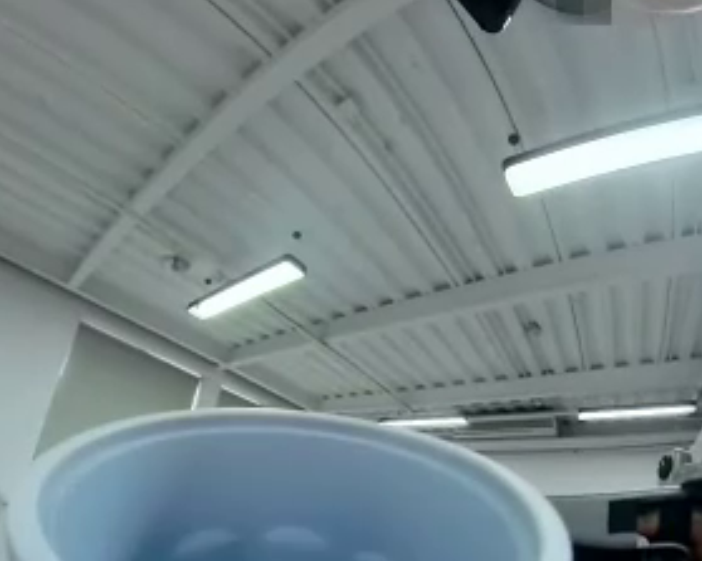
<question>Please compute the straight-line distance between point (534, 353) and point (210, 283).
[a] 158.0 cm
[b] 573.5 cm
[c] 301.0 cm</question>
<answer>c</answer>
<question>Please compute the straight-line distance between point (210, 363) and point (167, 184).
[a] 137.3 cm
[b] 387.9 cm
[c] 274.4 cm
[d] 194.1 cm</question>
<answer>c</answer>
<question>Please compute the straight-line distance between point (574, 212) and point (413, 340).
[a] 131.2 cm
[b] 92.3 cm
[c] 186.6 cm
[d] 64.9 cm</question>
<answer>c</answer>
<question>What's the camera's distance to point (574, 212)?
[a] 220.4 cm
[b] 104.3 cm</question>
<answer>a</answer>
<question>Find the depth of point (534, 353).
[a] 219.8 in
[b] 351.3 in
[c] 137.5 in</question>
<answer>c</answer>
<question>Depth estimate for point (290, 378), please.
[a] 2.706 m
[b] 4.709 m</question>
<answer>b</answer>
